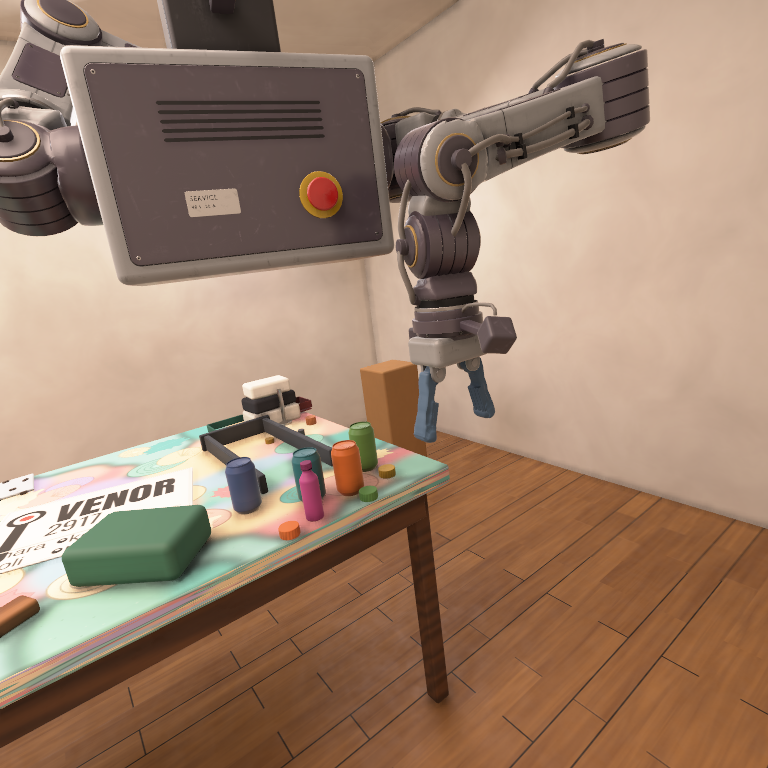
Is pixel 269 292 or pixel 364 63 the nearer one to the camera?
pixel 364 63

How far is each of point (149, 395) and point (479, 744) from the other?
255.2 cm

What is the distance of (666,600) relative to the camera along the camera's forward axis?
1633 millimetres

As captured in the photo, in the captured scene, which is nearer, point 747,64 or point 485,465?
point 747,64

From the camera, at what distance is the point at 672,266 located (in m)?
1.981

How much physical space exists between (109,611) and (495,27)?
2871 millimetres

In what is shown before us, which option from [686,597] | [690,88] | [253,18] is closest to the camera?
[253,18]

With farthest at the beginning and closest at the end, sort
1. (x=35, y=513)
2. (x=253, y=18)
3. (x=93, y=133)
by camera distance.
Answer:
(x=35, y=513), (x=253, y=18), (x=93, y=133)

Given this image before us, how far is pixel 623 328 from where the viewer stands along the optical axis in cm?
221.1

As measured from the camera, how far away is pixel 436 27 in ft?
8.641

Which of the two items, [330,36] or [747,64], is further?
[330,36]

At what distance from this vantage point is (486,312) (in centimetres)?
285.3

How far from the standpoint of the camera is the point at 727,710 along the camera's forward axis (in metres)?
1.240

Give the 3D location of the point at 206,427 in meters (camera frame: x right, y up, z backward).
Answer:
(-0.672, -0.165, -1.770)

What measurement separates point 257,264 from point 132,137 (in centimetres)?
15.5

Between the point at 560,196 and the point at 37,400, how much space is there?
2969 mm

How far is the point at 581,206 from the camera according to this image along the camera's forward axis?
2228mm

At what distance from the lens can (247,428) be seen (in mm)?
1585

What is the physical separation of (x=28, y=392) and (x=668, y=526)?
3.268 metres

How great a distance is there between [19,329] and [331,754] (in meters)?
2.532

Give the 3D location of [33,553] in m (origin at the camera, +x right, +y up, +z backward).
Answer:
(-0.755, -0.365, -1.006)

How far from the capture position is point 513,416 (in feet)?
9.466

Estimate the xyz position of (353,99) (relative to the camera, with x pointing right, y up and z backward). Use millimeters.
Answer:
(-33, 304, -499)
